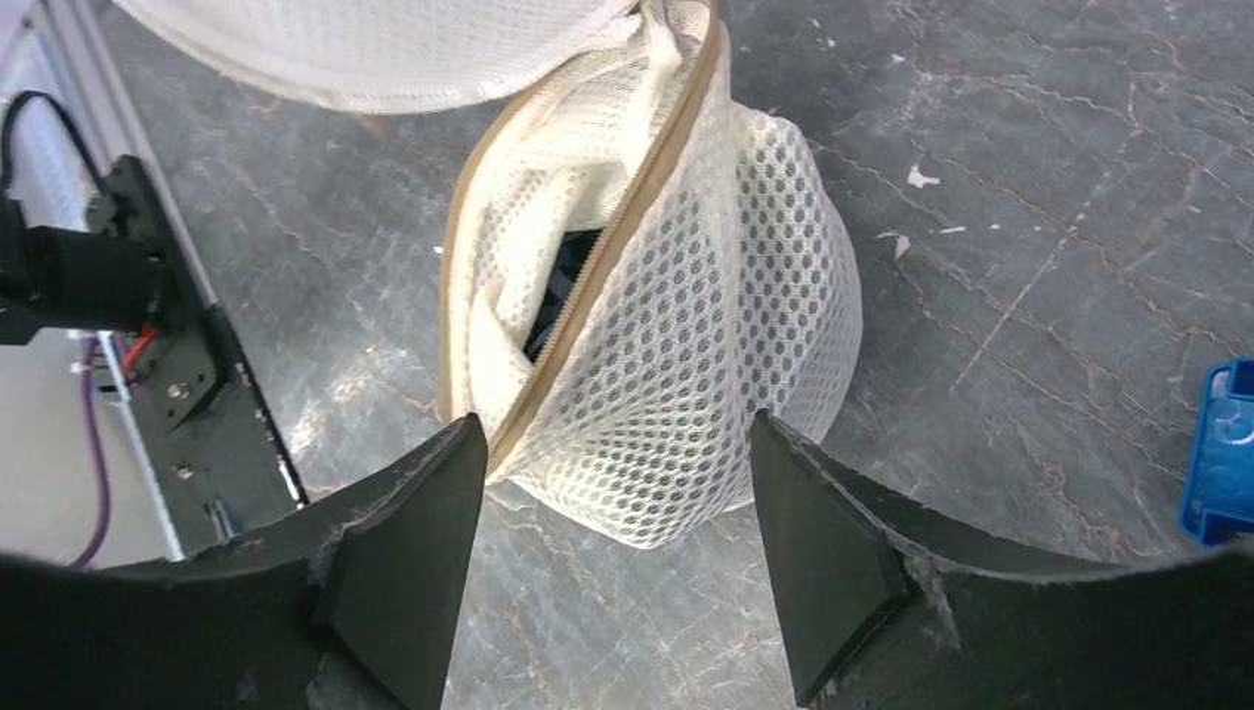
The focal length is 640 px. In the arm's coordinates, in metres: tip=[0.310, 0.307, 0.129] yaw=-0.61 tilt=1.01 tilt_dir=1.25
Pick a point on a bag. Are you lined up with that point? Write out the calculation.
Bag: at (707, 329)
Where the gripper would land, going straight down: (651, 424)
Error right in the image ~ 0.017 m
Error up in the image ~ 0.024 m
Image right, in the arm's axes = (cos(yaw), sin(yaw)) = (cos(-0.61), sin(-0.61)) = (0.820, -0.573)
Image up, in the arm's axes = (-sin(yaw), cos(yaw)) = (0.573, 0.820)
Move = error right * image right + error up * image up = 0.017 * (0.820, -0.573) + 0.024 * (0.573, 0.820) = (0.028, 0.010) m
Target = tip + move = (0.310, 0.307) + (0.028, 0.010) = (0.338, 0.317) m
Length of the move = sqrt(0.028**2 + 0.010**2) = 0.030 m
Lined up (within 0.02 m)? 0.030 >= 0.02, so no
